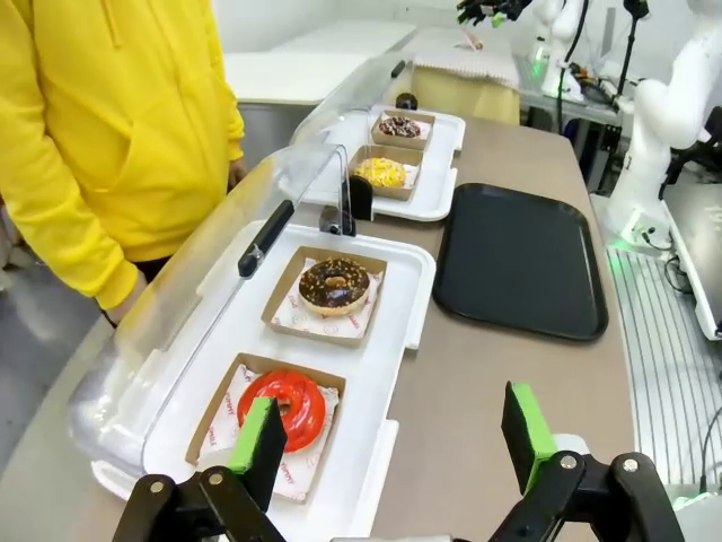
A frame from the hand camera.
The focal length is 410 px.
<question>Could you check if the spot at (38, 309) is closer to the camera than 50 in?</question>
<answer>Nope.</answer>
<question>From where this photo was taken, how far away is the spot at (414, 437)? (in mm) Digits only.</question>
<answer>421</answer>
